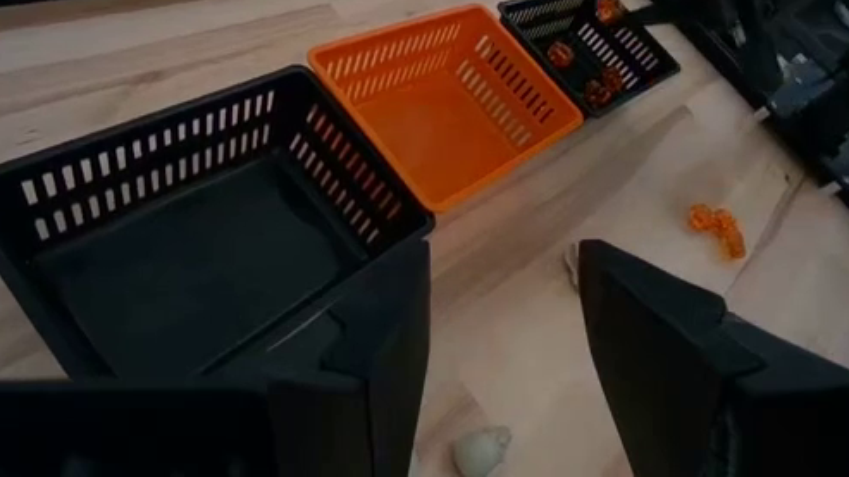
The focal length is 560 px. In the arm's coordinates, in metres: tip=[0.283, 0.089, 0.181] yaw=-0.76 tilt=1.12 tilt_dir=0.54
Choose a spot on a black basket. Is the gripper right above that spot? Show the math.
Black basket: at (167, 229)
Spot straight below the gripper: (277, 467)
Offset right in the image ≈ -0.075 m
Offset up in the image ≈ 0.096 m
Image right, in the arm's axes = (cos(yaw), sin(yaw)) = (cos(-0.76), sin(-0.76)) = (0.725, -0.689)
Image up, in the arm's axes = (-sin(yaw), cos(yaw)) = (0.689, 0.725)
Move = offset right * image right + offset up * image up = -0.075 * (0.725, -0.689) + 0.096 * (0.689, 0.725) = (0.012, 0.121) m
New position = tip + move = (0.283, 0.089) + (0.012, 0.121) = (0.295, 0.210) m
Distance to move = sqrt(0.012^2 + 0.121^2) = 0.122 m
Lined up (within 0.02 m)? 0.122 >= 0.02, so no
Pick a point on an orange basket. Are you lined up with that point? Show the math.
Orange basket: at (446, 92)
Spot straight below the gripper: (277, 467)
Offset right in the image ≈ 0.067 m
Offset up in the image ≈ 0.255 m
Image right, in the arm's axes = (cos(yaw), sin(yaw)) = (cos(-0.76), sin(-0.76)) = (0.725, -0.689)
Image up, in the arm's axes = (-sin(yaw), cos(yaw)) = (0.689, 0.725)
Move = offset right * image right + offset up * image up = 0.067 * (0.725, -0.689) + 0.255 * (0.689, 0.725) = (0.224, 0.139) m
New position = tip + move = (0.283, 0.089) + (0.224, 0.139) = (0.507, 0.228) m
Distance to move = sqrt(0.224^2 + 0.139^2) = 0.264 m
Lined up (within 0.02 m)? 0.264 >= 0.02, so no
